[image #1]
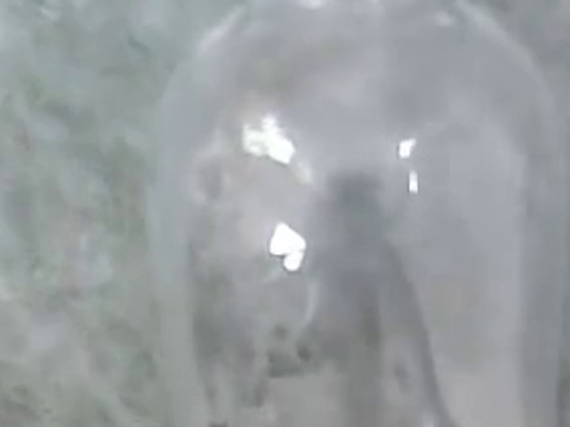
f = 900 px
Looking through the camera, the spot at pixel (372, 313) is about 12 cm away.
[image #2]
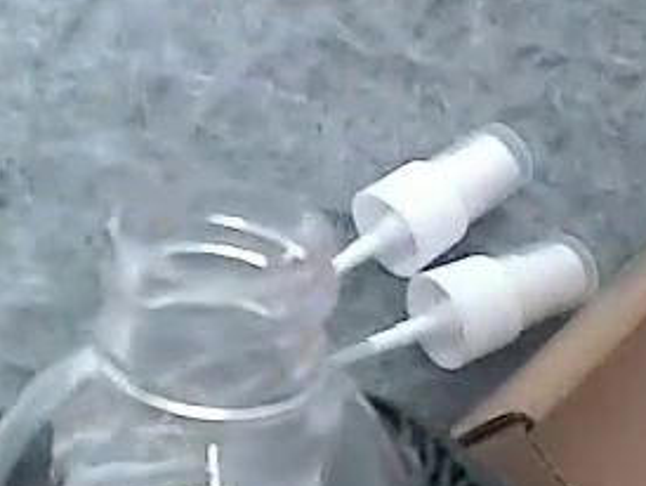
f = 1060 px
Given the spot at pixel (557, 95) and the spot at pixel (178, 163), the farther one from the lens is the spot at pixel (557, 95).
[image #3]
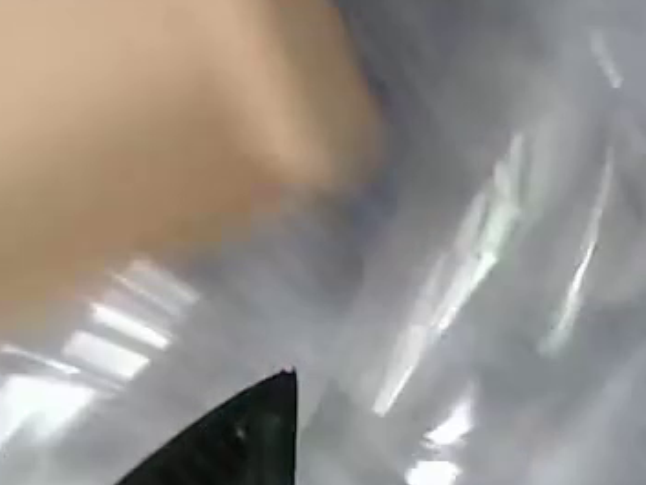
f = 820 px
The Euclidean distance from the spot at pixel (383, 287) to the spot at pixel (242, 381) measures 3 cm.
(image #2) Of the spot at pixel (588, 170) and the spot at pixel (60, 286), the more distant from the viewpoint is the spot at pixel (588, 170).
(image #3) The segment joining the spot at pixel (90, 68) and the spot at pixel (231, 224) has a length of 4 cm.
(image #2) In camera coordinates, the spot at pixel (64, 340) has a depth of 23 cm.
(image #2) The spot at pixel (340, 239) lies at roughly 26 cm from the camera.
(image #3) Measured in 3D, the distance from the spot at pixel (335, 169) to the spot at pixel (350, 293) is 2 cm.
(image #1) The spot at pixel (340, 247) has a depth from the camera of 11 cm.
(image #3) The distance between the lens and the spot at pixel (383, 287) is 15 cm.
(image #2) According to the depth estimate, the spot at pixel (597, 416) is 26 cm from the camera.
